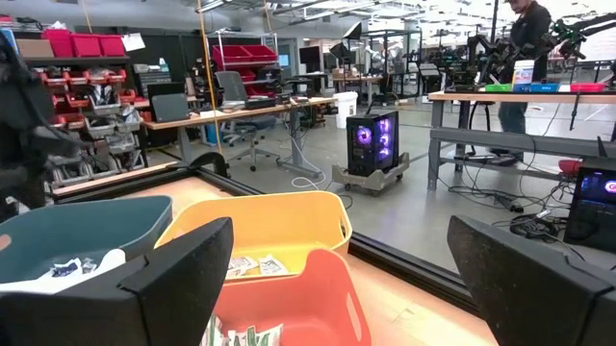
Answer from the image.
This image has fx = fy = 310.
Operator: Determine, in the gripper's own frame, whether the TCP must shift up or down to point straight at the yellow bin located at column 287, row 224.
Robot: It's down.
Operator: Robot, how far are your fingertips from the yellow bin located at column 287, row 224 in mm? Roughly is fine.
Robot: I estimate 342 mm.
